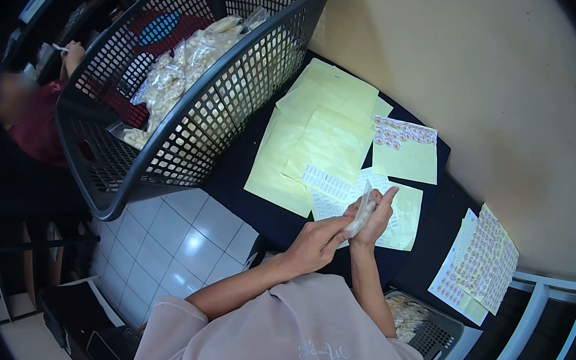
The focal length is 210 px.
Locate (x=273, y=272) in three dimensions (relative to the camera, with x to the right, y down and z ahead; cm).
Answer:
(-2.5, 15.4, 33.2)

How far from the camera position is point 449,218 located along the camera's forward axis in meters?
0.52

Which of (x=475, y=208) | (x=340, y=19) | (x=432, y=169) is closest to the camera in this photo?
(x=340, y=19)

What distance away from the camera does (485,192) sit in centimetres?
53.5

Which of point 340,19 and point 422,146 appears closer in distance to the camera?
point 340,19

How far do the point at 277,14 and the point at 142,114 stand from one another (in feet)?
1.72

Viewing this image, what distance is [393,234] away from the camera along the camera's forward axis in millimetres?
469

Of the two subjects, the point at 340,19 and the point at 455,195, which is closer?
the point at 340,19

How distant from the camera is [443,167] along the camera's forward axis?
50.2 centimetres

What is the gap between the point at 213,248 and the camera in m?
1.38

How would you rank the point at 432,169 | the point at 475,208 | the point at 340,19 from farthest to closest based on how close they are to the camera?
1. the point at 475,208
2. the point at 432,169
3. the point at 340,19

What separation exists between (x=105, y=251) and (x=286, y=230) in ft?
6.87

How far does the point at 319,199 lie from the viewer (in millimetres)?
491

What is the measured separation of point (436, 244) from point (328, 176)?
40.1cm

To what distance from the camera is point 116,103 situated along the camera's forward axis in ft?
1.34

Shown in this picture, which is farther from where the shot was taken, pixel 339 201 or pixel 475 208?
pixel 475 208

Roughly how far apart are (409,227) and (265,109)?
481 mm

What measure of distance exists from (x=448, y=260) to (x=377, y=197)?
0.49 m

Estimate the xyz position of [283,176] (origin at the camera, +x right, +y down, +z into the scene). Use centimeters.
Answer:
(-1.1, -0.9, 49.9)

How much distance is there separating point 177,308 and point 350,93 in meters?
0.64

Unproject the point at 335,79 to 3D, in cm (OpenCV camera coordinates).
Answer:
(13.3, -28.7, 54.5)

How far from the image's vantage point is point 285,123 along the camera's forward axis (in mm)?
520

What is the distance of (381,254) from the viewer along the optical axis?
47.5 cm
